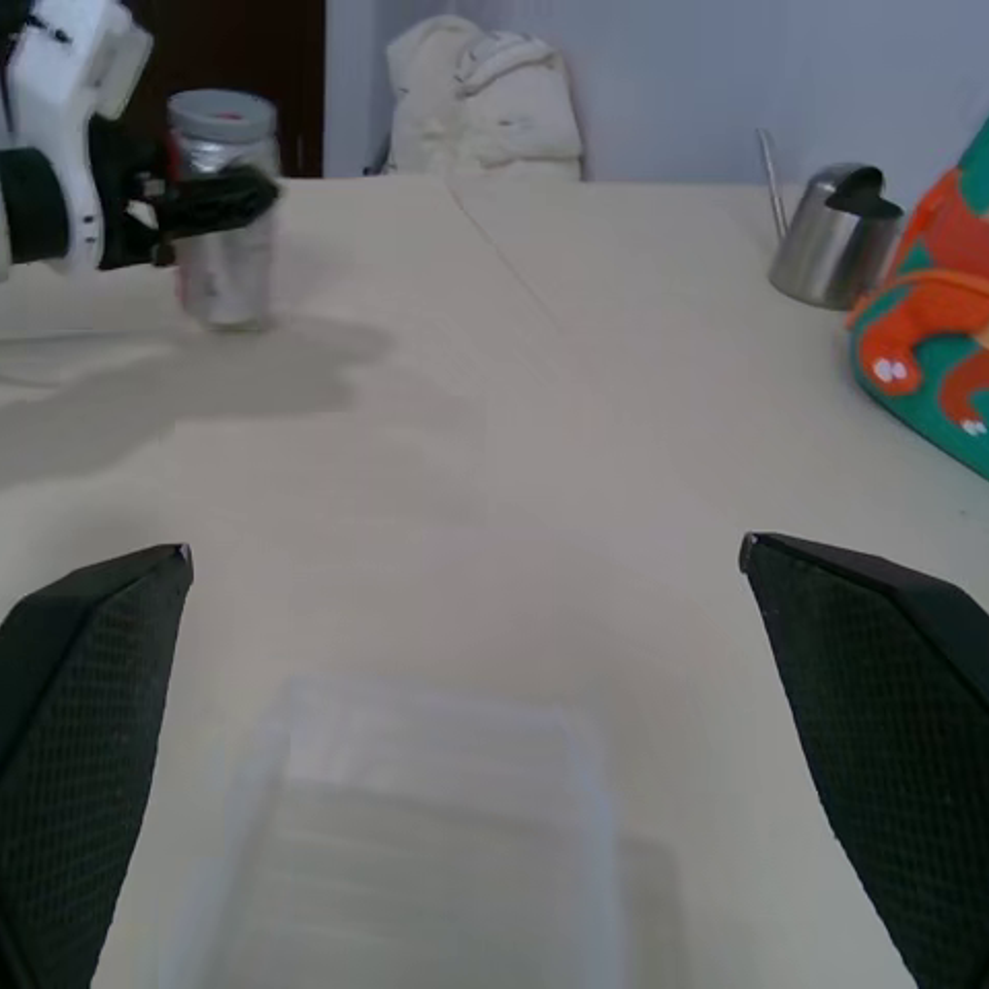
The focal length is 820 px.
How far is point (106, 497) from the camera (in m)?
0.359
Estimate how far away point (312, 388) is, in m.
0.447
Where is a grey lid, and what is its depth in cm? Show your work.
Location: (209, 114)
Edges: (169, 117), (275, 117)
Apparent span = 275 - 169 = 106 px
Physical span ≈ 5.2 cm
Depth = focal length × physical span / apparent span = 820 × 5.2 / 106 = 40.2 cm
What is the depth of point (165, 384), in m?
0.434
